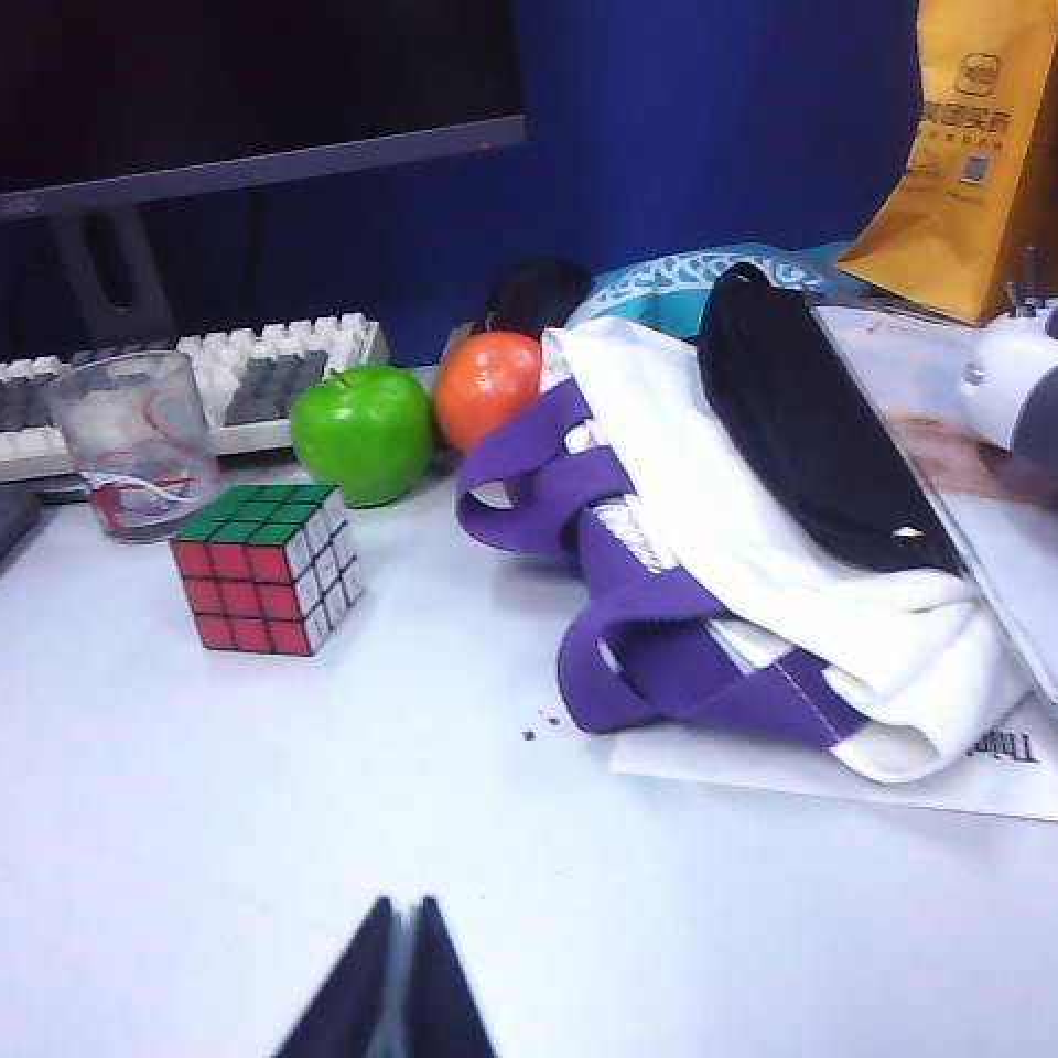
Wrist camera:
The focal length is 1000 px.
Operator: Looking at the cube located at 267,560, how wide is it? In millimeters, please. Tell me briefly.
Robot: Looks like 81 mm.
